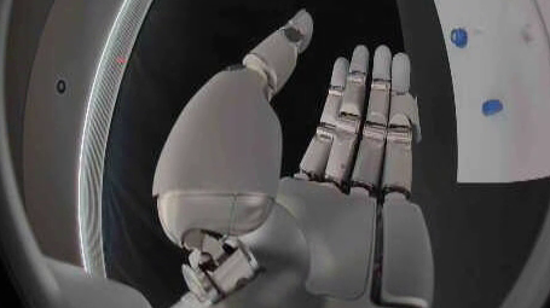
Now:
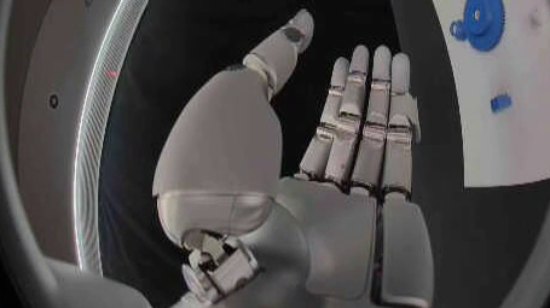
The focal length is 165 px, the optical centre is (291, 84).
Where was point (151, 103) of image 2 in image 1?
[159, 90]
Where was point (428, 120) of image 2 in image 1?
[427, 120]
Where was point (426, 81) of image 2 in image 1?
[426, 83]
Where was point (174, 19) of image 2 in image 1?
[183, 10]
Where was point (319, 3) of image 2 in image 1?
[325, 1]
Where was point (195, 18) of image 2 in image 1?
[204, 9]
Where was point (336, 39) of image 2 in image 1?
[343, 36]
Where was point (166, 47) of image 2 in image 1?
[175, 36]
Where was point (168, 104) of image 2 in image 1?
[176, 92]
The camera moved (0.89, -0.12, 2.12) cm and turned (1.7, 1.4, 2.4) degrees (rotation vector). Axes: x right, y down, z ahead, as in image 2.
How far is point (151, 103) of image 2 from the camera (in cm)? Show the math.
In image 1: (159, 90)
Lens distortion: too large to triangulate
Depth ≈ 70.0 cm
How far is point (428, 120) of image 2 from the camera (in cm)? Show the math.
In image 1: (427, 120)
Lens distortion: too large to triangulate
Depth ≈ 23.3 cm
